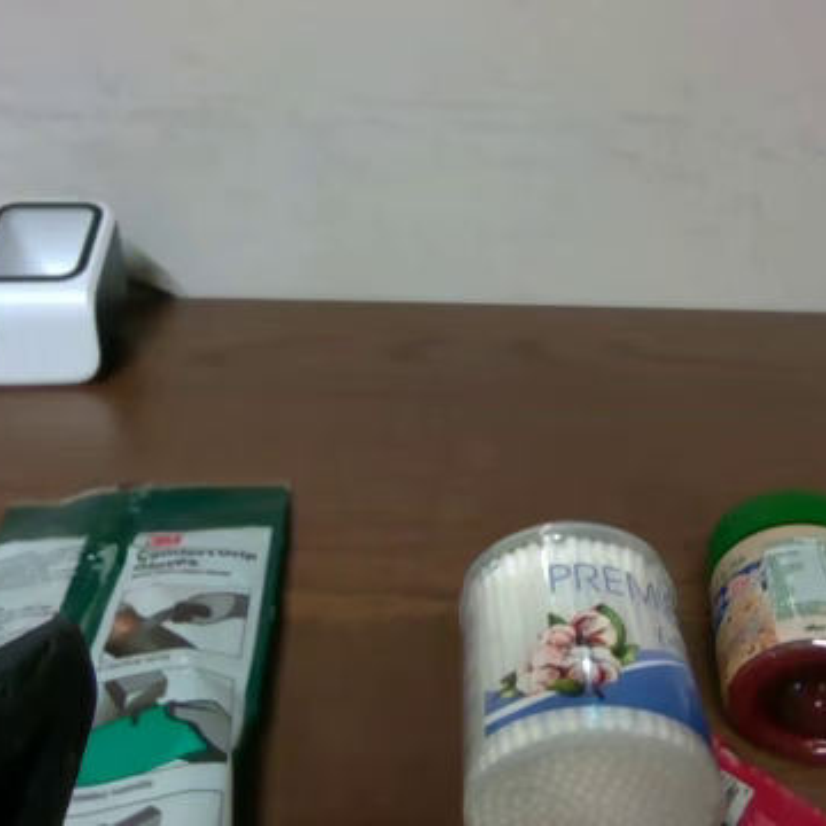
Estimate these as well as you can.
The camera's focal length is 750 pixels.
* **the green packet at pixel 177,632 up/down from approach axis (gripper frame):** down: 12cm
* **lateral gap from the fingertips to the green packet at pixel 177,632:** left: 11cm
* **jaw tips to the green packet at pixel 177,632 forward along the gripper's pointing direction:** 15cm
